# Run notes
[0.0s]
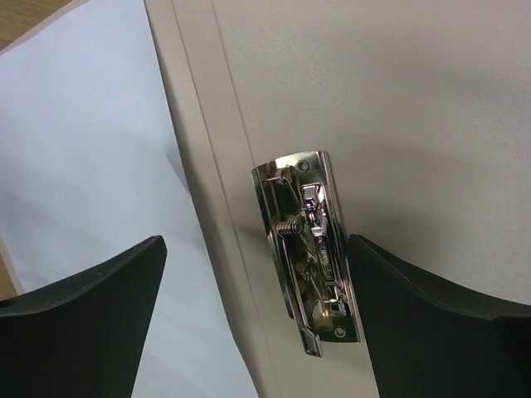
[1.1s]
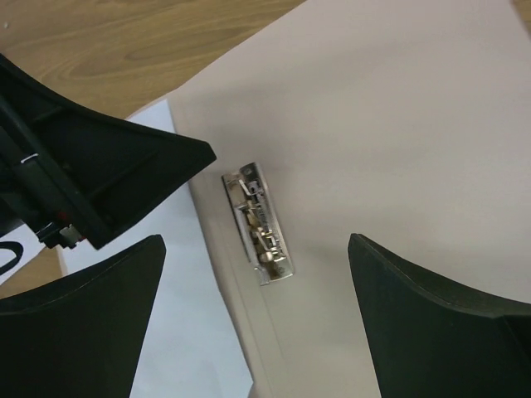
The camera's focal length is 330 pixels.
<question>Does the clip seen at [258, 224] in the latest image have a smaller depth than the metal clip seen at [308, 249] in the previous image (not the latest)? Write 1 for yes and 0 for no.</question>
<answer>0</answer>
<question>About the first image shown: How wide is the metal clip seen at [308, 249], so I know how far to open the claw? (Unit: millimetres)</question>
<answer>37 millimetres</answer>
